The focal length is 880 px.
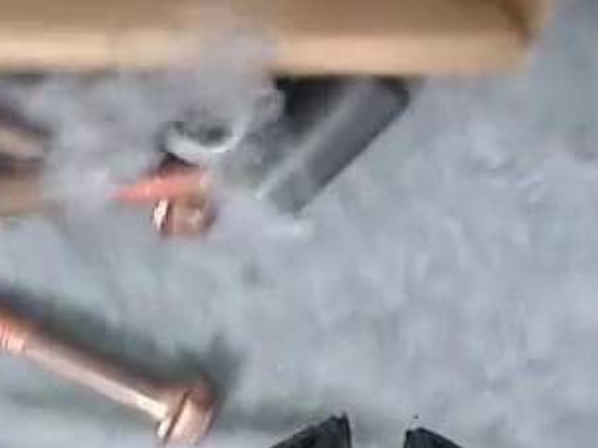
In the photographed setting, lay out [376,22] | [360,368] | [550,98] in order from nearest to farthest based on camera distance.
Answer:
[376,22] → [550,98] → [360,368]

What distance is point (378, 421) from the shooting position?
0.215 m

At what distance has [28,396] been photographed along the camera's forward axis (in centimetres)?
22.8

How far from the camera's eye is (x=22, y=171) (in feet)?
0.655

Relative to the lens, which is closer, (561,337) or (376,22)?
(376,22)

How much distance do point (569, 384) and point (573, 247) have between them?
3.5cm

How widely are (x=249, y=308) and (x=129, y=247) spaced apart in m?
0.030

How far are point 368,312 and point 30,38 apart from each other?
0.091 m

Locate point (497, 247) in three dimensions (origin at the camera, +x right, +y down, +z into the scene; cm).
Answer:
(4.4, 0.5, 19.5)

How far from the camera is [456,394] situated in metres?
0.209

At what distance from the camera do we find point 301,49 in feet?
0.491

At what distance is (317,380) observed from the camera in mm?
214

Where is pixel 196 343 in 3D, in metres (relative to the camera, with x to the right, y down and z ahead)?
(-0.025, 0.029, 0.217)

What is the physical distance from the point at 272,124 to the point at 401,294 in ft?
0.171

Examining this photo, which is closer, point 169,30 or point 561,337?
point 169,30

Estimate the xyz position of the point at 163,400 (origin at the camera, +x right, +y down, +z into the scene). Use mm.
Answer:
(-32, 42, 215)

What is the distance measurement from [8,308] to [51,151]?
1.83 inches

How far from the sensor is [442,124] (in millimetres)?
189

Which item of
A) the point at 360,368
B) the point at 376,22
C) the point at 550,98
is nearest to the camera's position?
the point at 376,22

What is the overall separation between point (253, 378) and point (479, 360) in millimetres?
56

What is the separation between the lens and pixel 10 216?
215mm

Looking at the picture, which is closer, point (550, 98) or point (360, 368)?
point (550, 98)

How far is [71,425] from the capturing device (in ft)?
0.751
